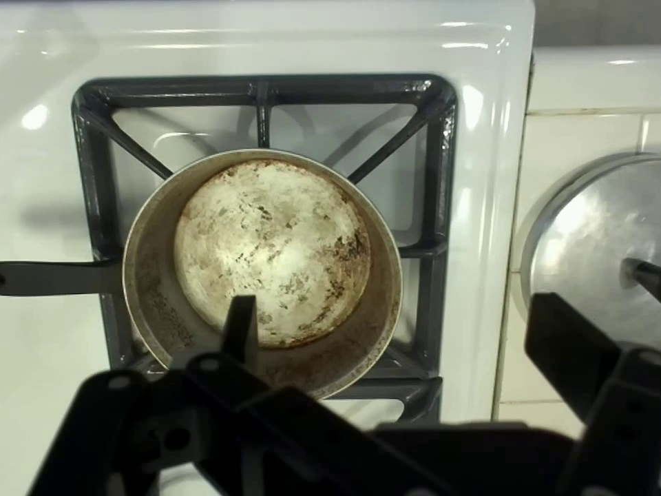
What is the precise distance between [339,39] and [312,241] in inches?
5.28

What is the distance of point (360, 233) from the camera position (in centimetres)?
34.2

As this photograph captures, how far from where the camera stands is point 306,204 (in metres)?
0.333

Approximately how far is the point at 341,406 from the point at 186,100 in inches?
11.06

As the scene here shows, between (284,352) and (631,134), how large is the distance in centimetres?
28.6

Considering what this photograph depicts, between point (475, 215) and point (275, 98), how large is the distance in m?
0.167

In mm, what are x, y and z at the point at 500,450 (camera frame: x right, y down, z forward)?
(30, 36, 92)

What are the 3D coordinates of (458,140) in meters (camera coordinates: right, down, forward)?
(0.089, -0.075, 0.360)

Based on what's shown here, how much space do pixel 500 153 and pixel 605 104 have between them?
0.247 feet

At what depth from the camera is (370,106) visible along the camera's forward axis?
363 mm

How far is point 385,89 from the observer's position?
0.344 m

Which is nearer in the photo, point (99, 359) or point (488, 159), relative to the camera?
point (488, 159)

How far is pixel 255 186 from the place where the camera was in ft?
1.073

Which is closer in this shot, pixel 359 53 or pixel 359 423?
pixel 359 53

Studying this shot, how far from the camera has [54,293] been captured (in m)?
0.297

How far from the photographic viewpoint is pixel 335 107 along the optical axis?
361 mm

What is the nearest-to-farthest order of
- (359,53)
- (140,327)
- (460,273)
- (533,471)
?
(533,471) < (140,327) < (359,53) < (460,273)

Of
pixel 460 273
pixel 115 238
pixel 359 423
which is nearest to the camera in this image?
pixel 115 238

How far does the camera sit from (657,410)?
0.095 metres

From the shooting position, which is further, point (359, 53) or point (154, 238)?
point (359, 53)

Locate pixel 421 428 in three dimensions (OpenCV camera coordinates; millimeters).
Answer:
(17, 35, 99)

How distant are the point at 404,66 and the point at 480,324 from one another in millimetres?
204

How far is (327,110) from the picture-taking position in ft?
1.188
